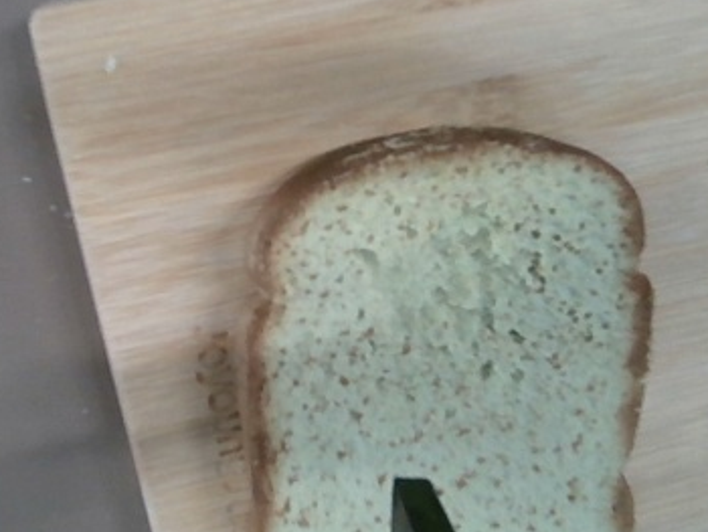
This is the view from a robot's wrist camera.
### how far past the point at (57, 67) is the point at (138, 346), depth-wise
A rough figure will do. Spell it out.
one inch

### Estimate the distance that separates the point at (83, 138) and the point at (676, 391). A rough figure will do. Spell it out.
eight inches

### Could you estimate how far the point at (332, 348) is from the camera? A rough figure will do. Spell it out.
eight inches

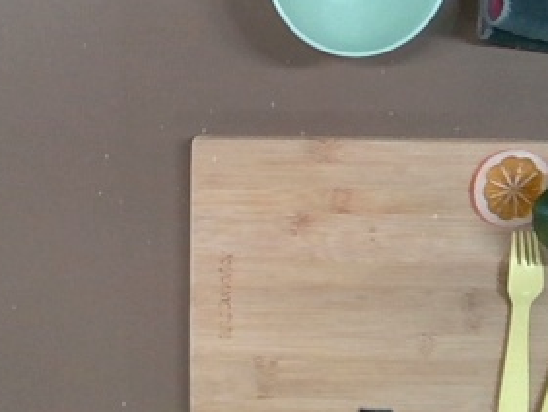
### Estimate the distance that separates the point at (183, 203) and the point at (486, 251). A rough figure will do. Spell it out.
nine inches

### Could you estimate how far the point at (290, 360) is from the camera? A rough figure will do. Spell it out.
twenty-three inches

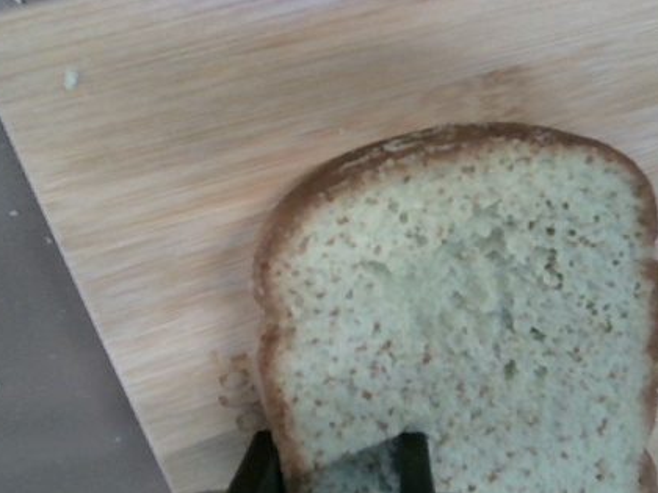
### Estimate the distance that separates the point at (93, 144) and the point at (57, 407). A rough figure will do. Spell it out.
three inches

### Could you estimate how far the point at (57, 407) is from the camera? A rough figure will do. Spell it out.
seven inches

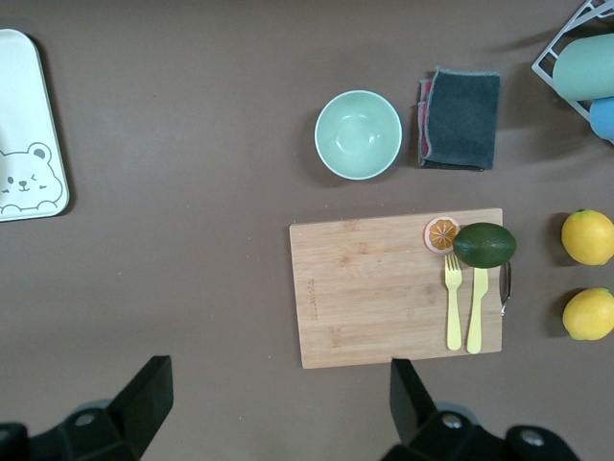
### Estimate the distance that separates the point at (190, 396) and the point at (597, 375). A rough figure will do. Spell it out.
twenty-seven inches

### Could you estimate how far the point at (112, 264) is from the camera? A rough figure will do. Spell it out.
twenty-three inches

